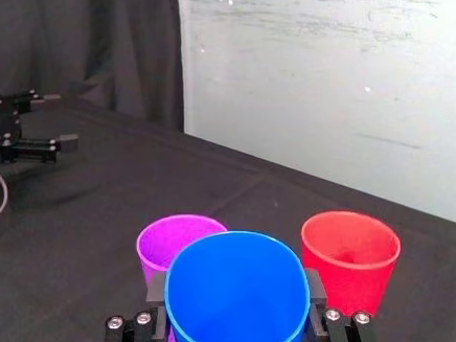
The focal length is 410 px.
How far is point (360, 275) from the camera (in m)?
0.252
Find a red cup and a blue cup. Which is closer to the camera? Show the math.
Red cup: pixel (350, 254), depth ≈ 31.6 cm
Blue cup: pixel (236, 305), depth ≈ 18.9 cm
Compare the depths: 18.9 < 31.6
Closer: blue cup
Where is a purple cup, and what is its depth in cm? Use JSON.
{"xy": [166, 242], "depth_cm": 30.7}
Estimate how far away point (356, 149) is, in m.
0.796
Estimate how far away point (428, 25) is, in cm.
64.6
